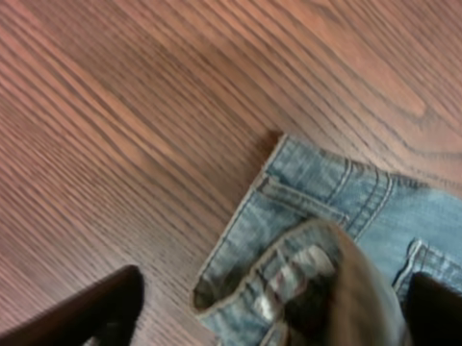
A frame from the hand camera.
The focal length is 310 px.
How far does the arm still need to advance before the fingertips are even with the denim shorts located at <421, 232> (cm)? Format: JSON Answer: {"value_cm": 8.6}
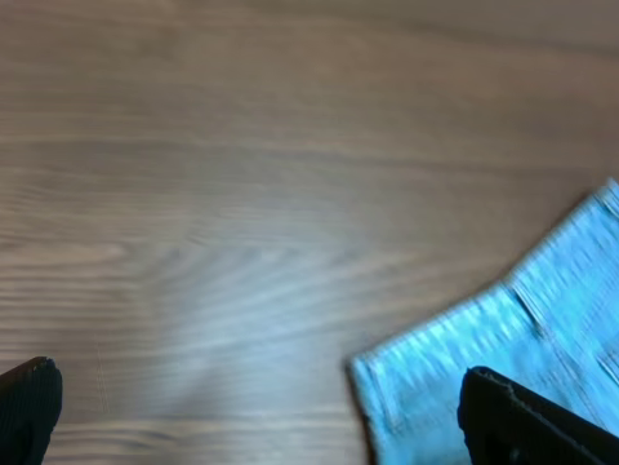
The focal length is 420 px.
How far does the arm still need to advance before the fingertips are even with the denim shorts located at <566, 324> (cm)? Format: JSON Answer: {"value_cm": 22.2}
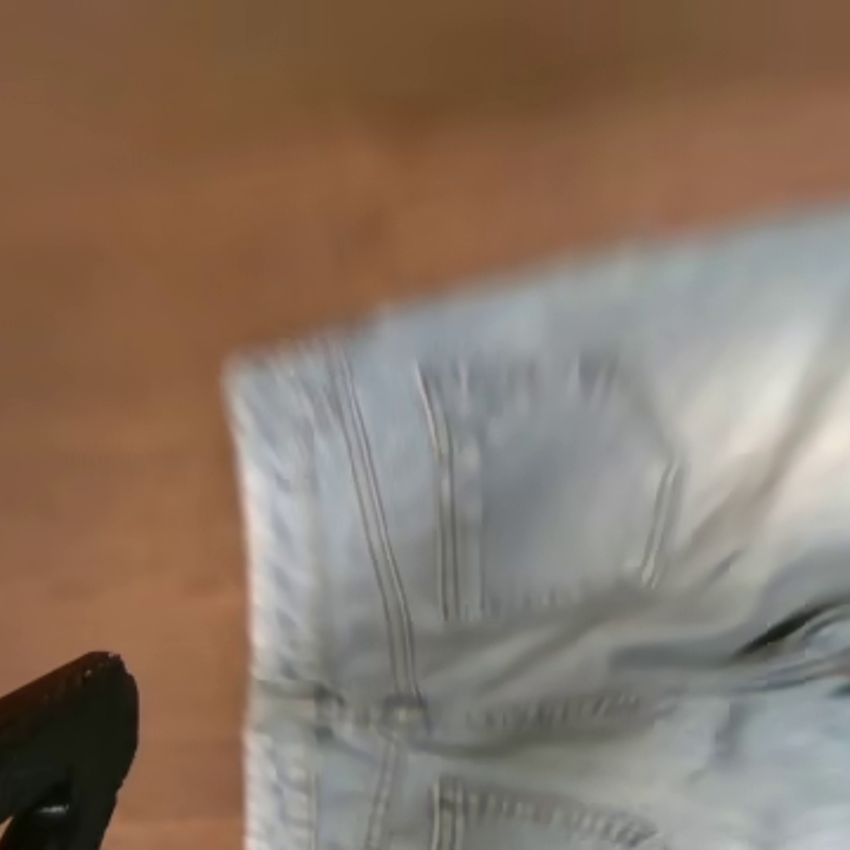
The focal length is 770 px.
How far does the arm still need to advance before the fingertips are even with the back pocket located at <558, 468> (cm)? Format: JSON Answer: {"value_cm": 27.6}
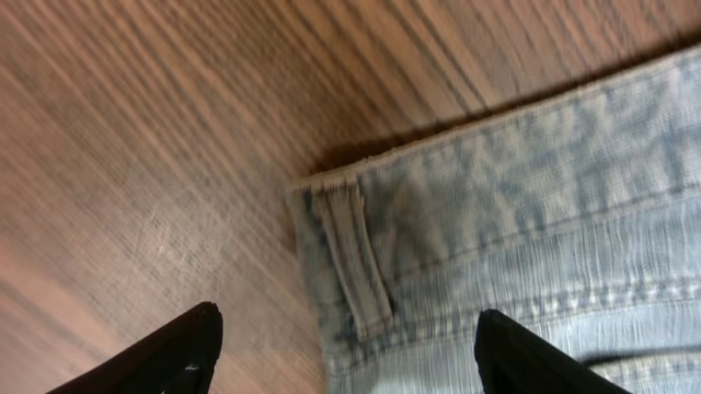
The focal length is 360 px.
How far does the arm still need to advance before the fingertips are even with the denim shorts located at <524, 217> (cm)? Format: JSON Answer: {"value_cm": 3.5}
